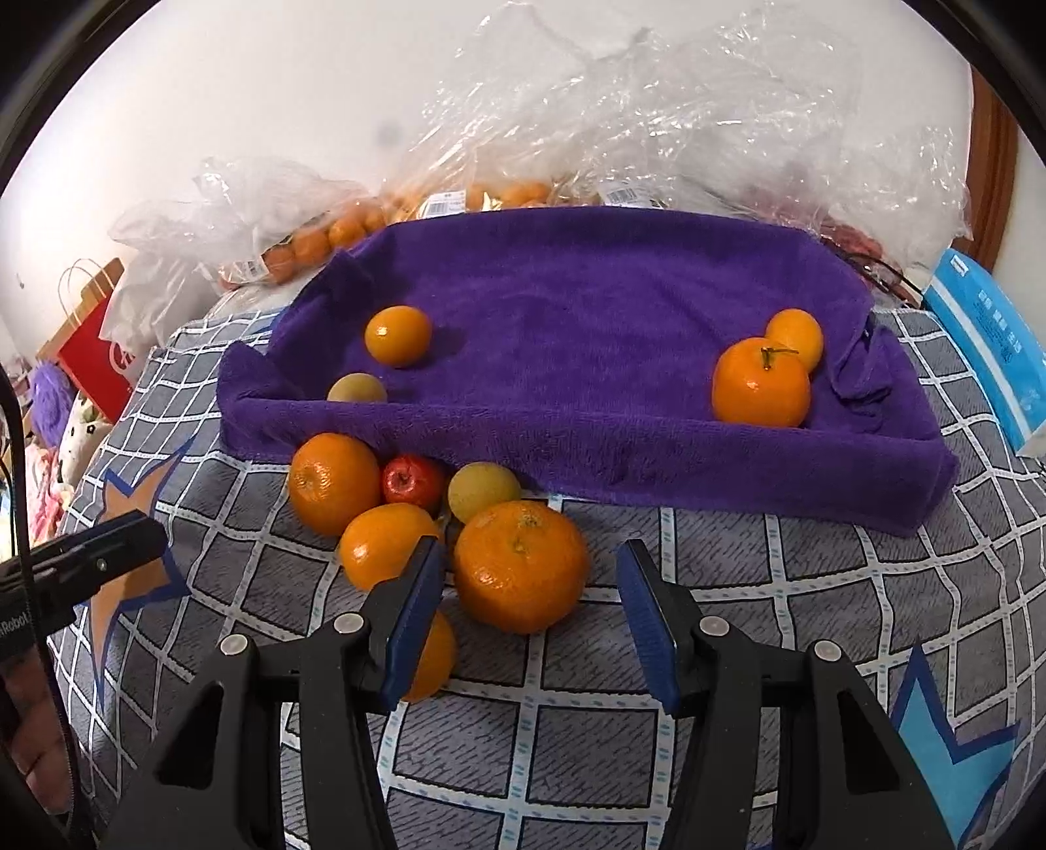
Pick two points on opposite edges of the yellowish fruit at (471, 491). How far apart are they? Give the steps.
Real size ≈ 2.6 cm
Edges: (448, 502), (513, 473)
Apparent size = sqrt((513 - 448)^2 + (502 - 473)^2) = 71 px
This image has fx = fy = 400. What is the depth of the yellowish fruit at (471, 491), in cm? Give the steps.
Depth = focal length * real size / apparent size = 400 * 2.6 / 71 = 14.6 cm
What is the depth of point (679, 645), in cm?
7.0
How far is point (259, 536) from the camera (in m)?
0.150
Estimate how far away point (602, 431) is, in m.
0.126
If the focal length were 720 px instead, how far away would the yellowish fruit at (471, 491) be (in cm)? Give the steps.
Depth = focal length * real size / apparent size = 720 * 2.6 / 71 = 26.4 cm
